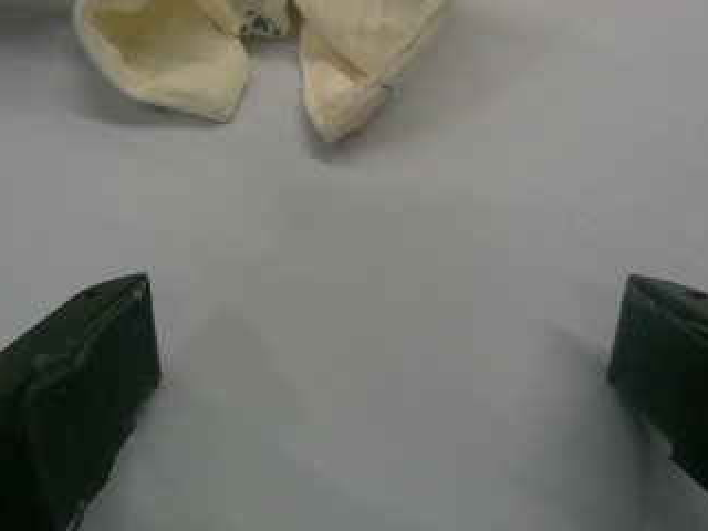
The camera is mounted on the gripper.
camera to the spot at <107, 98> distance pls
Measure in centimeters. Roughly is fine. 16 centimeters
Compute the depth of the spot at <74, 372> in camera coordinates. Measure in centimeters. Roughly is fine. 6 centimeters
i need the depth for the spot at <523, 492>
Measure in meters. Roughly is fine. 0.09 meters
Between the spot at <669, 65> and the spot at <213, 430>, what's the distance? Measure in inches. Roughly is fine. 8 inches
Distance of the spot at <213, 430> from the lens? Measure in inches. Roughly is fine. 4 inches
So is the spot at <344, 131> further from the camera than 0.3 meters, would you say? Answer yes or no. no
